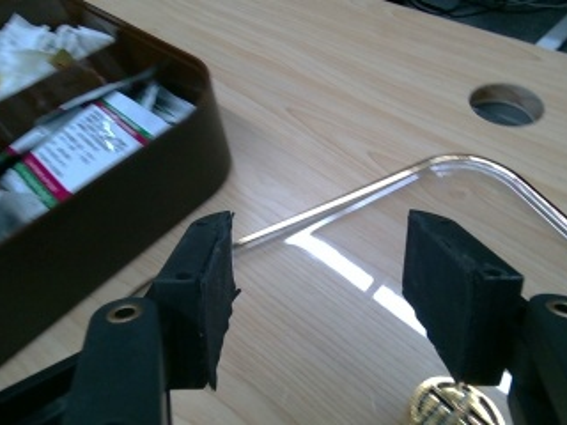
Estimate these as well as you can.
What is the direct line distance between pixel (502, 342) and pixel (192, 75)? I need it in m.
Around 0.222m

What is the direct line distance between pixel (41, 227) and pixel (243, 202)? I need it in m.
Around 0.111m

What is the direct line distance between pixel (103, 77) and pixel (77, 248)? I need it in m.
Around 0.150m

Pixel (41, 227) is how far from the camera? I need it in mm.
Around 170mm

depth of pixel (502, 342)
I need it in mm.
Around 71mm

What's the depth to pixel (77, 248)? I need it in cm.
Around 19.0cm

